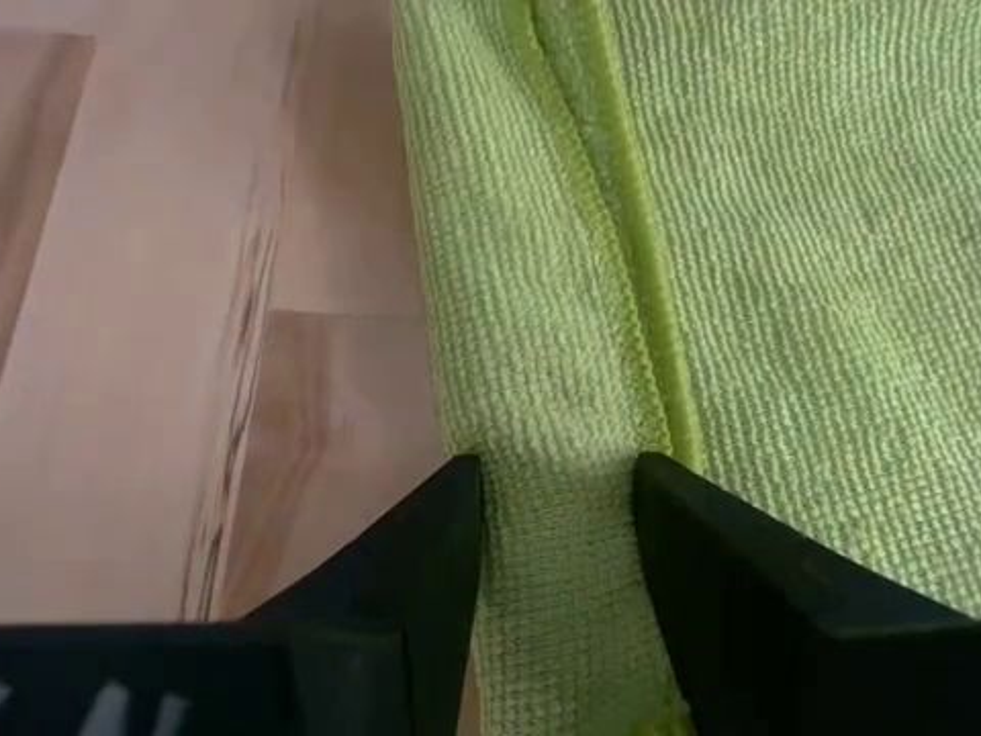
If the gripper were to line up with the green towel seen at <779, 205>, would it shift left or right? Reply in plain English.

To bring the tool in line with the green towel seen at <779, 205>, nudge it right.

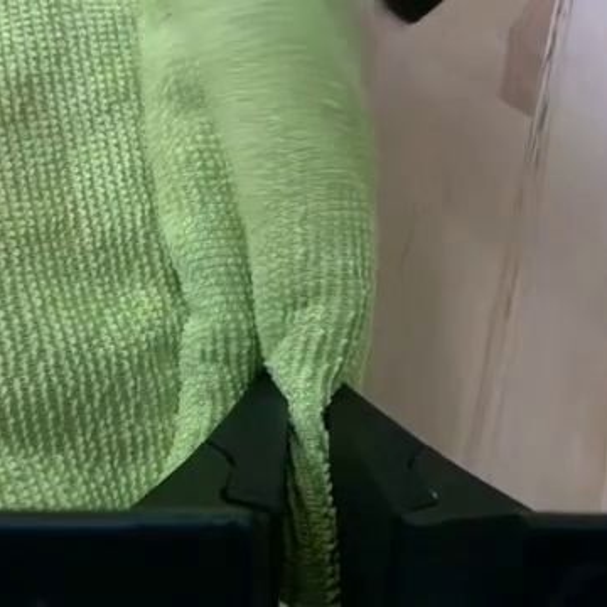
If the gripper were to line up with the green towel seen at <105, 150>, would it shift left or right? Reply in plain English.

To bring the tool in line with the green towel seen at <105, 150>, nudge it left.

